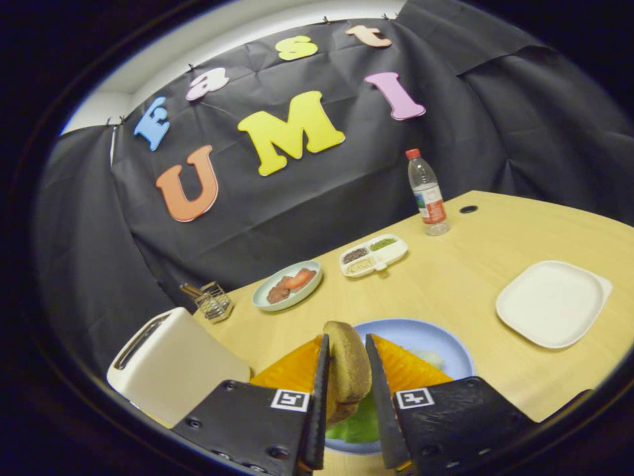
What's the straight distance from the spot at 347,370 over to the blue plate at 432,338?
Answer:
About 5.7 inches
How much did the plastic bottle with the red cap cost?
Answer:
I can't tell the bottle's price from the photo.
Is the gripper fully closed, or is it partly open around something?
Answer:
It is partly open, with its fingers on either side of a brown, bread-like item.
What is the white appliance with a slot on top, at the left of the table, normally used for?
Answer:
Toasting bread
